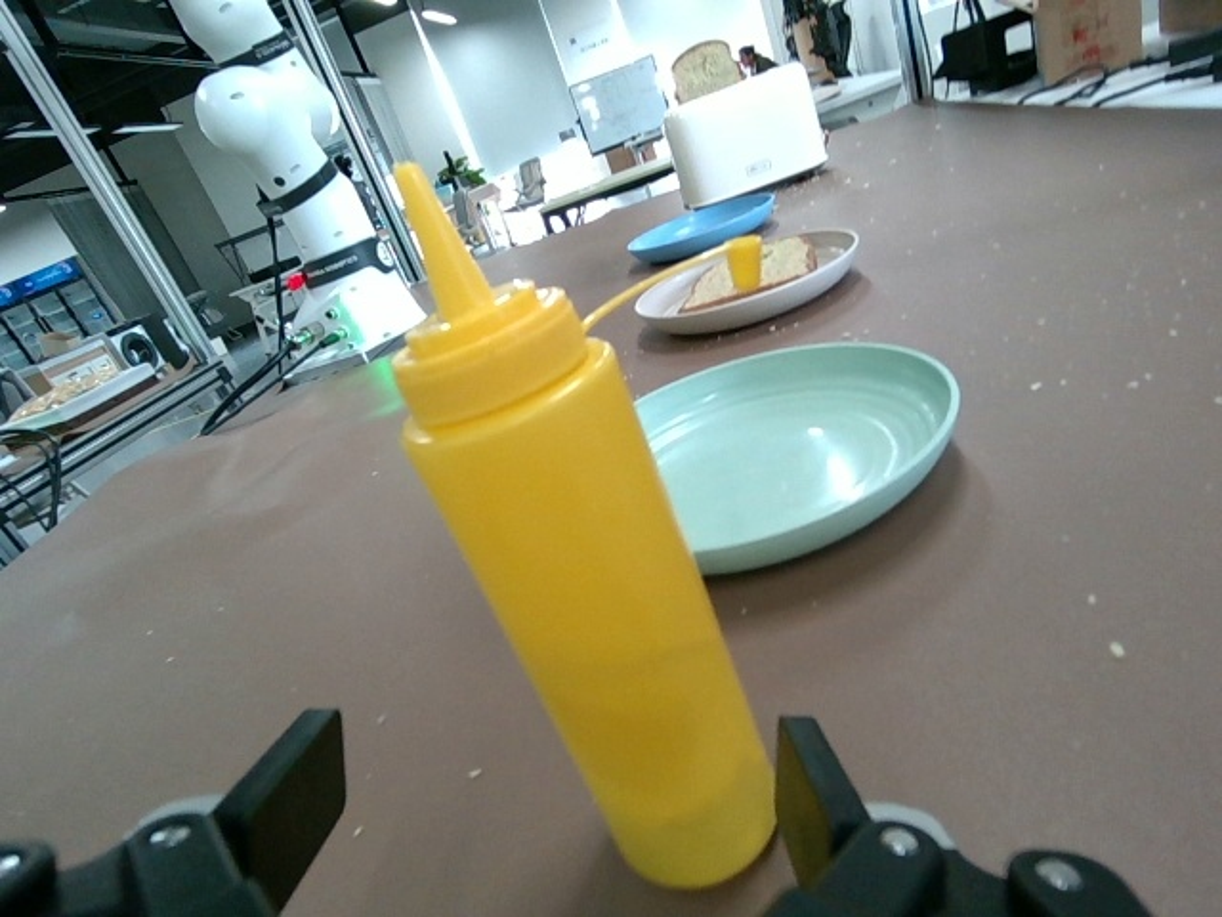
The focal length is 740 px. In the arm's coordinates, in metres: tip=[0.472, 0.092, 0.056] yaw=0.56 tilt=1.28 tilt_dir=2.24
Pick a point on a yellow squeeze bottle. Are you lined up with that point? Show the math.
Yellow squeeze bottle: pixel (566, 574)
Going straight down, the gripper lands at: (567, 730)
Offset right in the image ≈ 0.016 m
Offset up in the image ≈ -0.002 m
Image right, in the arm's axes = (cos(yaw), sin(yaw)) = (cos(0.56), sin(0.56)) = (0.847, 0.531)
Image up, in the arm's axes = (-sin(yaw), cos(yaw)) = (-0.531, 0.847)
Move = offset right × image right + offset up × image up = 0.016 × (0.847, 0.531) + (-0.002) × (-0.531, 0.847) = (0.015, 0.007) m
New position = tip + move = (0.472, 0.092) + (0.015, 0.007) = (0.487, 0.099) m
Distance to move = √(0.015² + 0.007²) = 0.017 m
Lined up (within 0.02 m)? 0.017 < 0.02, so yes
